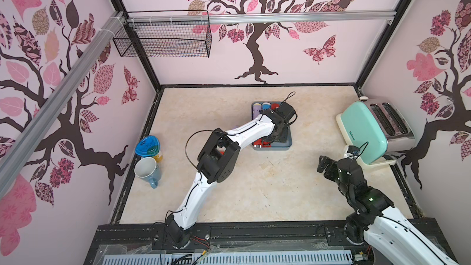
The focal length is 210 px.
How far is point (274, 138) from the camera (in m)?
0.851
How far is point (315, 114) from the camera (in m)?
1.114
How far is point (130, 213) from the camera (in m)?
0.809
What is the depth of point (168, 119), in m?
1.095
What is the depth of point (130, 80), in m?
1.010
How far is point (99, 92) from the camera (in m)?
0.798
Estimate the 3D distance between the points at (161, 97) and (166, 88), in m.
0.069
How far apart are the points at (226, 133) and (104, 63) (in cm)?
59.8
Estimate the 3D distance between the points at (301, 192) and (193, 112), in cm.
65.0
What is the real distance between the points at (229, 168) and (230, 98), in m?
0.633
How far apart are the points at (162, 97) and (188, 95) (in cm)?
14.5
